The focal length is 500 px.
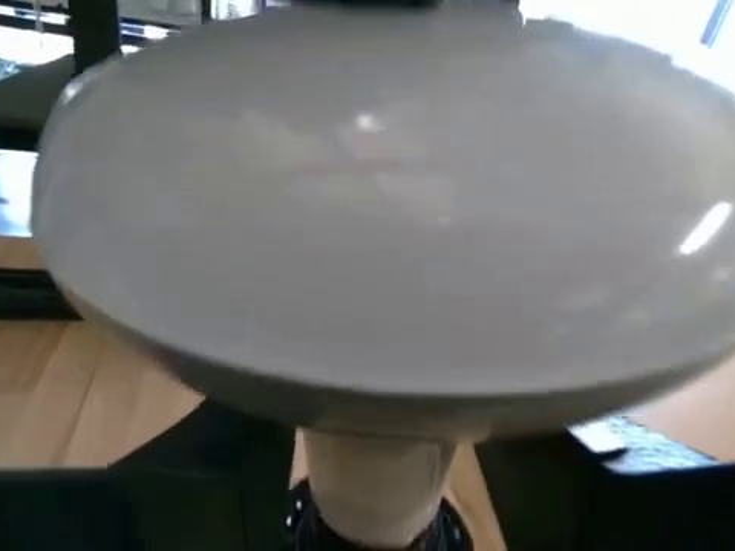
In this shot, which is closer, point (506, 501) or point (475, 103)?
point (475, 103)

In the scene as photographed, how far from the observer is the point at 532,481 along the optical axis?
0.074 meters

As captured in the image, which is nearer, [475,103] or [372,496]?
[475,103]

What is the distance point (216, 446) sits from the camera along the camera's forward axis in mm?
61

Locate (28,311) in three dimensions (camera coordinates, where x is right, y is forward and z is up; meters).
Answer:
(-0.356, 0.495, -0.038)

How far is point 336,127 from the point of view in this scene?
0.058 meters

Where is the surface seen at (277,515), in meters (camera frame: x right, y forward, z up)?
(-0.015, 0.080, -0.039)

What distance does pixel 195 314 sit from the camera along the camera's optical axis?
52 millimetres

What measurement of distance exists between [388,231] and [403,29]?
0.097 ft

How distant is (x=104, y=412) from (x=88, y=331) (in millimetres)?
126

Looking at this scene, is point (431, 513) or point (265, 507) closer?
point (265, 507)

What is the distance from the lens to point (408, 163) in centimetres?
5.7

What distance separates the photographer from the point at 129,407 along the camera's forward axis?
0.432 meters

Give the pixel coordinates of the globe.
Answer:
(420, 215)

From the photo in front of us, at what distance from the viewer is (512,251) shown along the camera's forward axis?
54mm

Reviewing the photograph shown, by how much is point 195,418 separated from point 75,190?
3.5cm

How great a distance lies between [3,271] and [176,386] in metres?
0.273

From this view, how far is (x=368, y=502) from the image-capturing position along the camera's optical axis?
9.3cm
